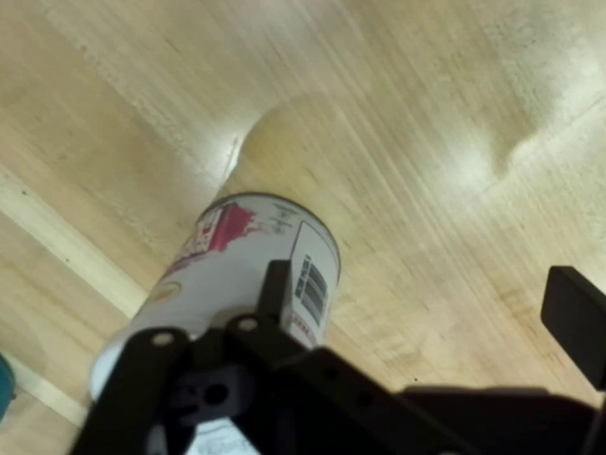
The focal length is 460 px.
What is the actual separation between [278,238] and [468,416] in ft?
0.377

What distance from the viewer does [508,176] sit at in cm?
18.3

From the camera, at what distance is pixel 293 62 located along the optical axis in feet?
0.579

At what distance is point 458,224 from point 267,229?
8.3cm

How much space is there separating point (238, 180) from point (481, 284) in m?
0.123

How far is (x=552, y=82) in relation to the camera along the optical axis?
0.161 meters

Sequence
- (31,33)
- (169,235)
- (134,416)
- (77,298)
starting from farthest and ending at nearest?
1. (77,298)
2. (169,235)
3. (31,33)
4. (134,416)

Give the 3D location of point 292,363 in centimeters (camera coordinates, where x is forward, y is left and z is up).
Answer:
(9.3, 0.2, -2.7)

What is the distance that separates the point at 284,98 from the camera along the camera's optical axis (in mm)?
185

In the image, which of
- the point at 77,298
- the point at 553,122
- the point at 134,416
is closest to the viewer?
the point at 134,416

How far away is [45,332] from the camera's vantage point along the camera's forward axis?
300 mm

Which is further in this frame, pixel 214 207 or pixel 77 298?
pixel 77 298

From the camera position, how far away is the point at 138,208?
0.229 meters

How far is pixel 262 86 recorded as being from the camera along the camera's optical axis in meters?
0.184

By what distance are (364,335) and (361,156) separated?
10.6cm

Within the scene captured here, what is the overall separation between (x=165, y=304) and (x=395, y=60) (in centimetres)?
11.8

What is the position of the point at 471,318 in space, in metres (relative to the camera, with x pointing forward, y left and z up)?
(0.229, -0.085, -0.046)

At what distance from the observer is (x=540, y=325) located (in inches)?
8.77

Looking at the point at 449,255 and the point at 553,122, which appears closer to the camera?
the point at 553,122

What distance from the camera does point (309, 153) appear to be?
0.196 meters

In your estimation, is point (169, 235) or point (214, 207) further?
point (169, 235)

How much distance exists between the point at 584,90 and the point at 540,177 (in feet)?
0.120

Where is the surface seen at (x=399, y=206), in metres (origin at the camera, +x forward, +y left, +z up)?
(0.201, -0.042, 0.009)
